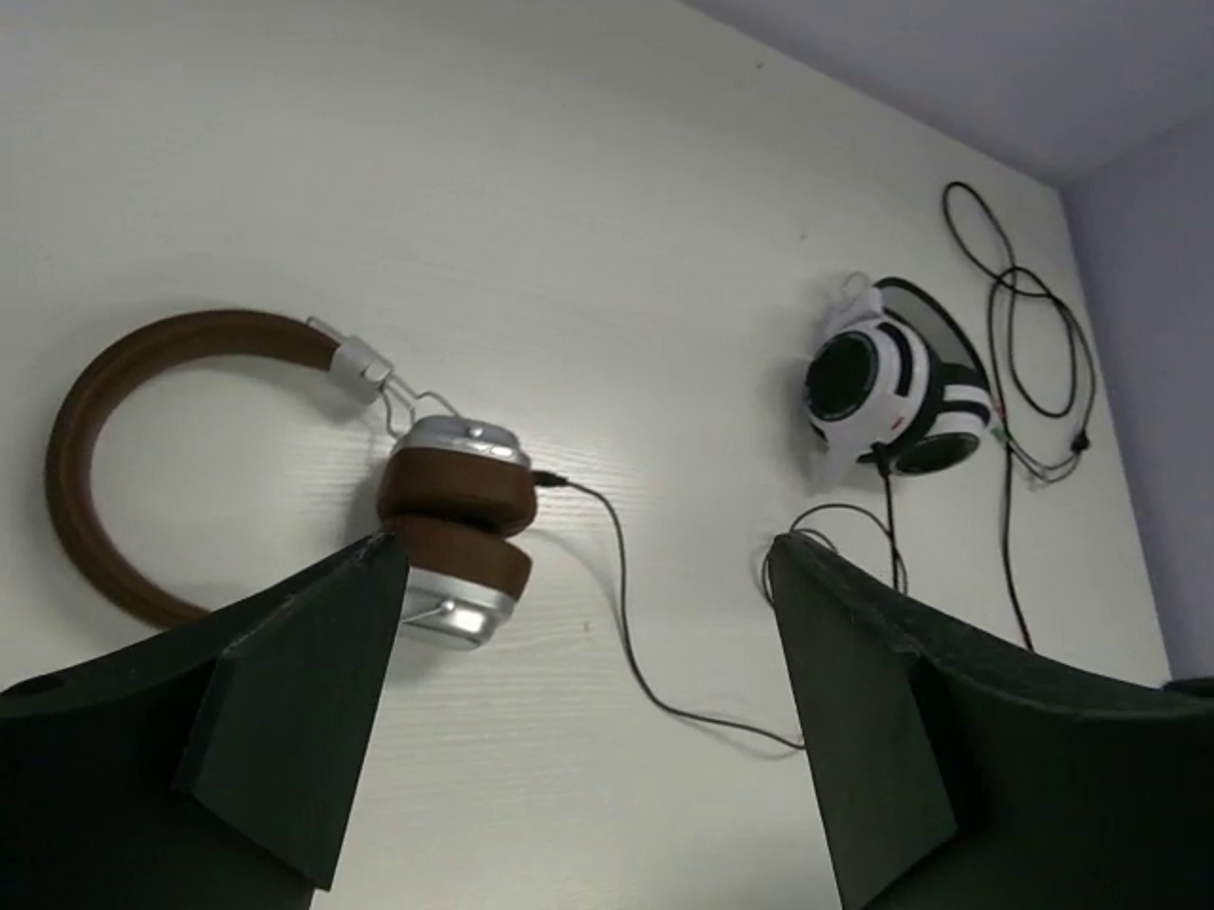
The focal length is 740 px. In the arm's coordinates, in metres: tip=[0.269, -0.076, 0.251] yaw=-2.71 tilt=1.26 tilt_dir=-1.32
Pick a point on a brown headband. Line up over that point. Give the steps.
Brown headband: pixel (171, 342)
Going straight down, the gripper lands at: (344, 643)
Error right in the picture ≈ -0.093 m
Error up in the picture ≈ 0.122 m
Picture right, in the arm's axes = (cos(yaw), sin(yaw)) = (cos(-2.71), sin(-2.71)) = (-0.908, -0.418)
Picture up, in the arm's axes = (-sin(yaw), cos(yaw)) = (0.418, -0.908)
Move = error right * picture right + error up * picture up = -0.093 * (-0.908, -0.418) + 0.122 * (0.418, -0.908) = (0.135, -0.072) m
Goal = tip + move = (0.269, -0.076) + (0.135, -0.072) = (0.404, -0.148) m
Length of the move = sqrt(0.135^2 + (-0.072)^2) = 0.153 m
Lined up to begin with (within 0.02 m)? 0.153 >= 0.02, so no
